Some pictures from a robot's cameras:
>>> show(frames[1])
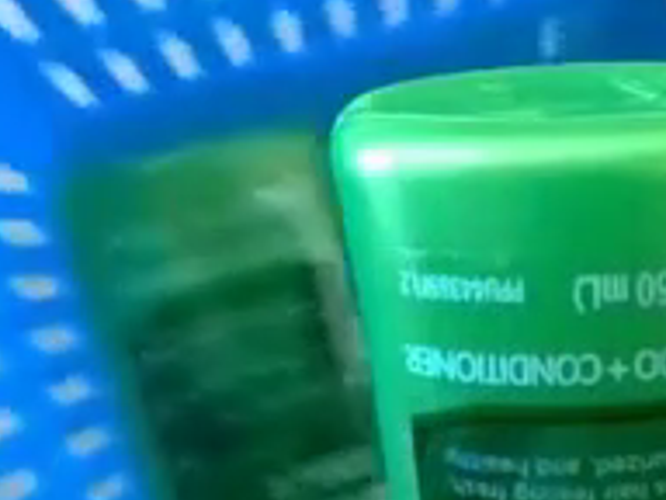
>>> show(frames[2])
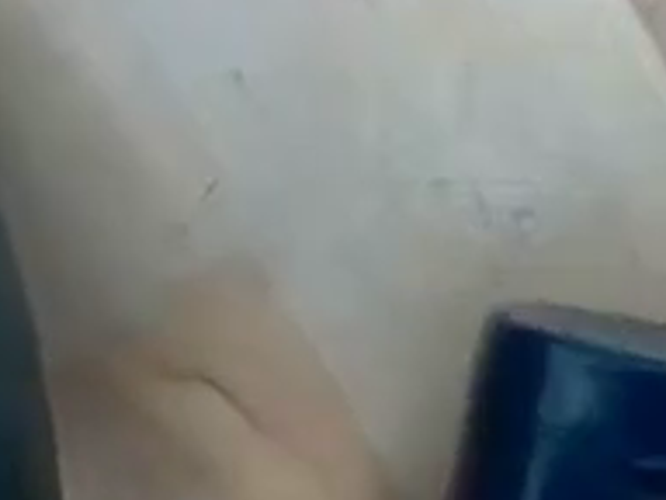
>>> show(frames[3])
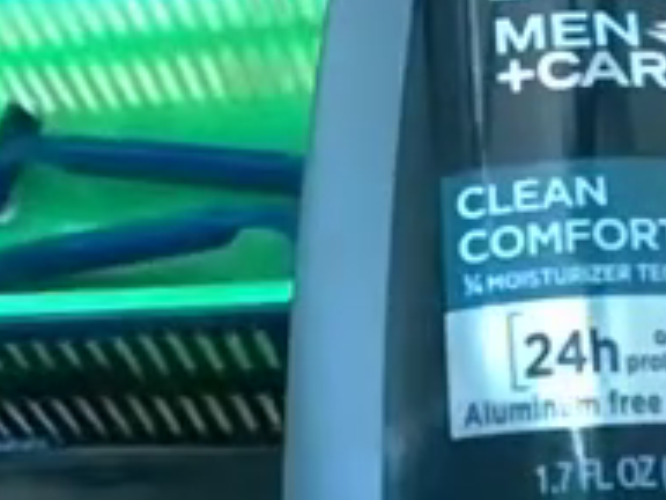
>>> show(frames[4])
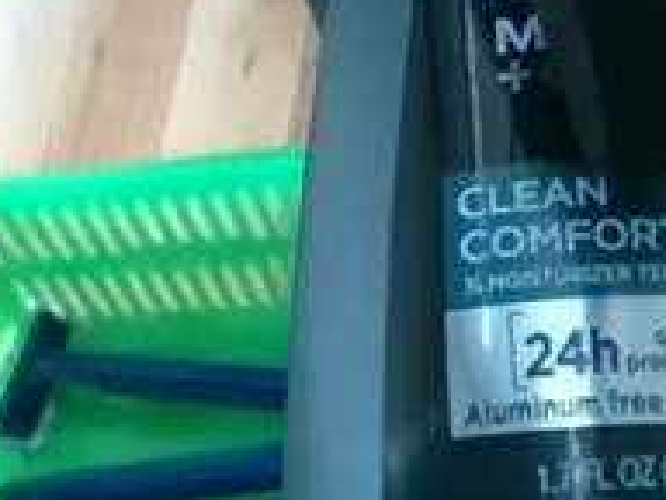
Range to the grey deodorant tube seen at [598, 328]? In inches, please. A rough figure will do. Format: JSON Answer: {"value_in": 3}
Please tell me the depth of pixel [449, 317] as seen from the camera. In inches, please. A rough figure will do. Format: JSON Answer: {"value_in": 3}
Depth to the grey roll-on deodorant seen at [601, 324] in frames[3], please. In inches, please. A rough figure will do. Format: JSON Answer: {"value_in": 3}
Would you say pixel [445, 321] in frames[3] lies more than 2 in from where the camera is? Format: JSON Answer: {"value": true}
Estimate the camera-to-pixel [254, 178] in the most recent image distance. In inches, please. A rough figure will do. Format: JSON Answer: {"value_in": 11}
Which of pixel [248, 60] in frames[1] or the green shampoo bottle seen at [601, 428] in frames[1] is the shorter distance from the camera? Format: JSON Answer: {"value": "green shampoo bottle seen at [601, 428] in frames[1]"}
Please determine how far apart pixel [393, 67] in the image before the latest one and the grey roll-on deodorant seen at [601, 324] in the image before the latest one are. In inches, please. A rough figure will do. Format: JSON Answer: {"value_in": 1}
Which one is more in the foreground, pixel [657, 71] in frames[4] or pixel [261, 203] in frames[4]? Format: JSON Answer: {"value": "pixel [657, 71] in frames[4]"}
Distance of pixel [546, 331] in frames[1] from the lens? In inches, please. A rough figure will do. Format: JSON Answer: {"value_in": 3}
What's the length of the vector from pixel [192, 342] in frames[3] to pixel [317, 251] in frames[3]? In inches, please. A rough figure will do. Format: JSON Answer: {"value_in": 6}
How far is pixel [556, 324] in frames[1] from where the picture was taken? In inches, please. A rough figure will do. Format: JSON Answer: {"value_in": 3}
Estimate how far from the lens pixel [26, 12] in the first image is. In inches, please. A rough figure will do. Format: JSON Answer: {"value_in": 6}
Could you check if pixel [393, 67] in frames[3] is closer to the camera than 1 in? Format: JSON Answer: {"value": false}
